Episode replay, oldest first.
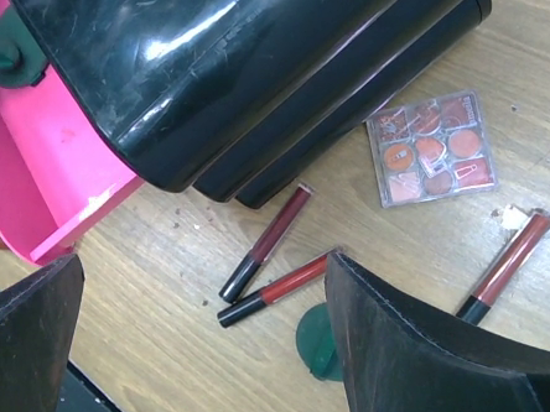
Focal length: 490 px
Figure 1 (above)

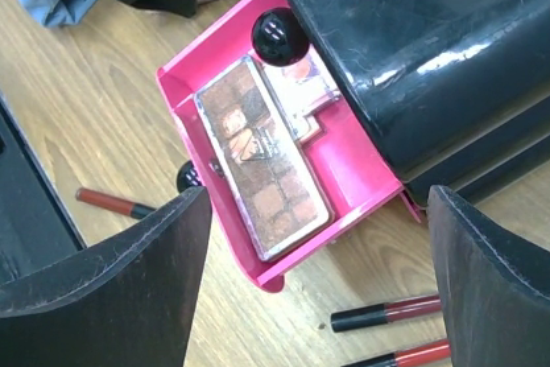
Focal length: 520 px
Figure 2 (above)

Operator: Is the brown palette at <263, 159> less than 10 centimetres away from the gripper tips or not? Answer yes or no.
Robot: No.
